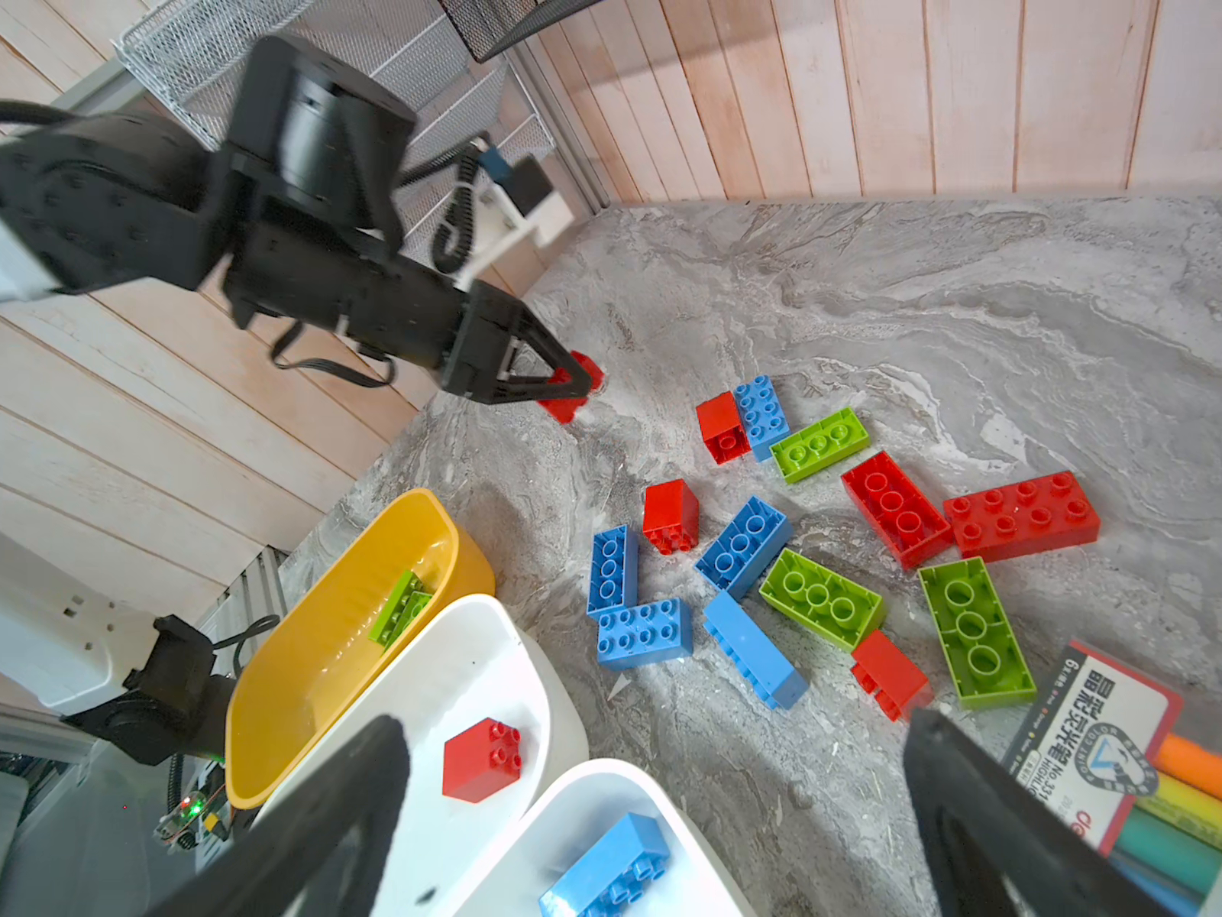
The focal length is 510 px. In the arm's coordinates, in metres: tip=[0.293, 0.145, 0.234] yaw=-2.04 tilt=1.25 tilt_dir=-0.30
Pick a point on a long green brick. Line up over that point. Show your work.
Long green brick: at (805, 590)
Spot straight below the gripper: (866, 865)
Offset right in the picture ≈ 0.002 m
Offset up in the picture ≈ 0.121 m
Picture right, in the arm's axes = (cos(yaw), sin(yaw)) = (cos(-2.04), sin(-2.04)) = (-0.452, -0.892)
Picture up, in the arm's axes = (-sin(yaw), cos(yaw)) = (0.892, -0.452)
Move = offset right · picture right + offset up · picture up = 0.002 · (-0.452, -0.892) + 0.121 · (0.892, -0.452) = (0.107, -0.056) m
Goal = tip + move = (0.293, 0.145) + (0.107, -0.056) = (0.400, 0.089) m
Distance to move = √(0.107² + (-0.056)²) = 0.121 m
Lined up already (within 0.02 m)? 0.121 ≥ 0.02, so no
